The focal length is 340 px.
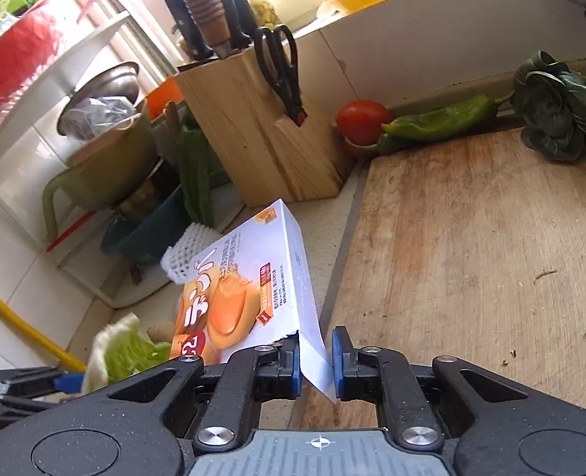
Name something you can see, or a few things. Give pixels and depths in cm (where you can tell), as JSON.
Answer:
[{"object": "green pepper", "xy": [441, 118], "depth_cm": 31.3}, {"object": "wooden cutting board", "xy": [528, 265], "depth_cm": 17.9}, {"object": "cabbage", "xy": [121, 348]}, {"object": "tomato", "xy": [362, 118], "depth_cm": 36.2}]

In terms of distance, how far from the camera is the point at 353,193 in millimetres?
377

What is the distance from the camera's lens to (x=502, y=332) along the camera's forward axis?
6.40 inches

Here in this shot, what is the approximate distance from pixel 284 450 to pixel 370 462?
15 millimetres

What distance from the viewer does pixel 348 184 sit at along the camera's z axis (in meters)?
0.394

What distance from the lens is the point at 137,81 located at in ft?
1.543

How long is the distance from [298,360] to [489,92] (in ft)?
1.170

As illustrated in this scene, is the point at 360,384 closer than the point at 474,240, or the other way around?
the point at 360,384

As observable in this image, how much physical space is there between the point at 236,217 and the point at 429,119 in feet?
0.955

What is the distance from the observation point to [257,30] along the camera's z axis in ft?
0.941

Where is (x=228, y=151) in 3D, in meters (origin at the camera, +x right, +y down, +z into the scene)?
(-0.079, -0.105, 0.414)

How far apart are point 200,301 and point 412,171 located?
228mm

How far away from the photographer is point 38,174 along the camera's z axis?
466 millimetres

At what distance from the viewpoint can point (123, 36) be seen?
0.578m

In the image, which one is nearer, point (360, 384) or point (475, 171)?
point (360, 384)

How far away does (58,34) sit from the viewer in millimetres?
319

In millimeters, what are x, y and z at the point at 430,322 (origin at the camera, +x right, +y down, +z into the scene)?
(83, 51, 196)

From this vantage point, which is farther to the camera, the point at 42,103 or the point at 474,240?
the point at 42,103
